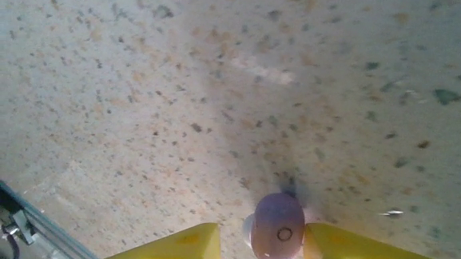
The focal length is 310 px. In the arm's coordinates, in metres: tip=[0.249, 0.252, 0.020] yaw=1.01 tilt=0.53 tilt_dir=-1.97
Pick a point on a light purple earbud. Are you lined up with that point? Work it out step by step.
Light purple earbud: pixel (280, 219)
Spot straight below the gripper: (261, 238)
Offset right in the picture ≈ 0.005 m
Offset up in the picture ≈ 0.009 m
Picture right, in the arm's axes = (cos(yaw), sin(yaw)) = (cos(1.01), sin(1.01)) = (0.532, 0.847)
Picture up, in the arm's axes = (-sin(yaw), cos(yaw)) = (-0.847, 0.532)
Move = offset right · picture right + offset up · picture up = 0.005 · (0.532, 0.847) + 0.009 · (-0.847, 0.532) = (-0.005, 0.009) m
Target = tip + move = (0.249, 0.252) + (-0.005, 0.009) = (0.244, 0.261) m
Distance to move = √((-0.005)² + 0.009²) = 0.010 m
Lined up (within 0.02 m)? 0.010 < 0.02, so yes
